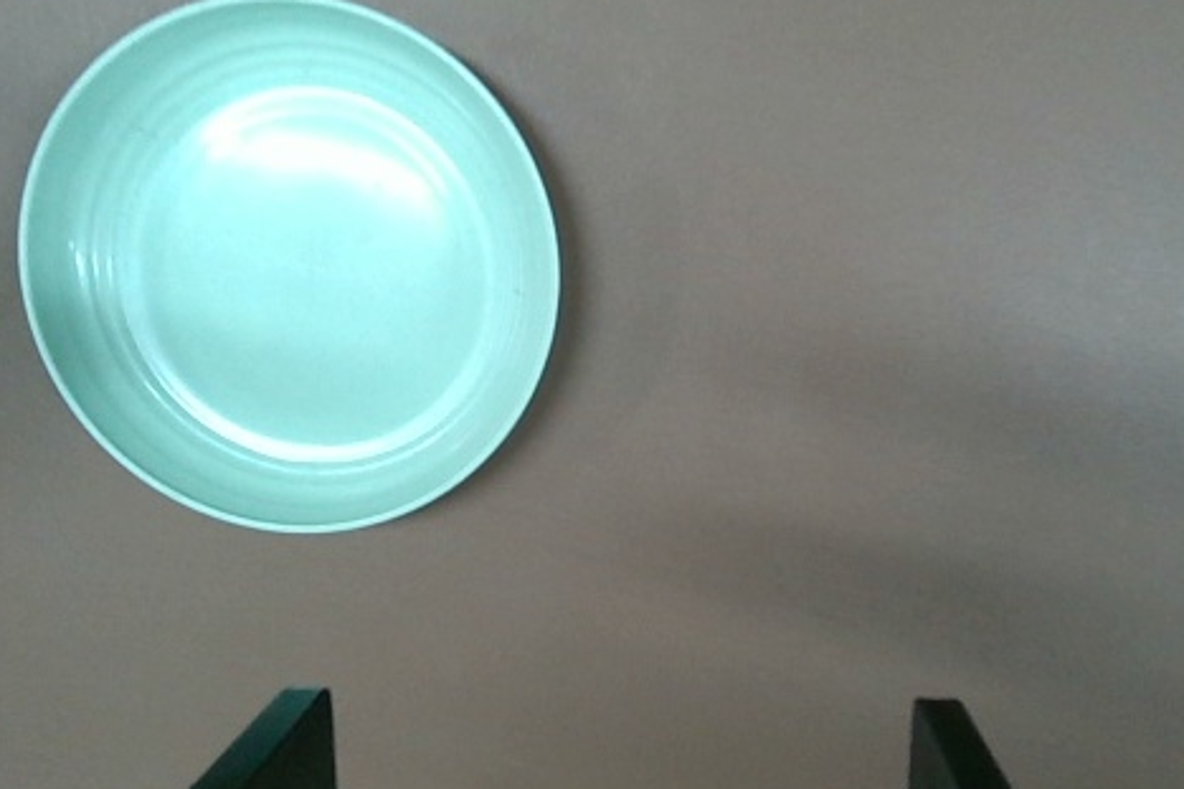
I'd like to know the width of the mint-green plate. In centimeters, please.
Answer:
19.7 cm
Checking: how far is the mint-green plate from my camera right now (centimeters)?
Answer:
38.0 cm
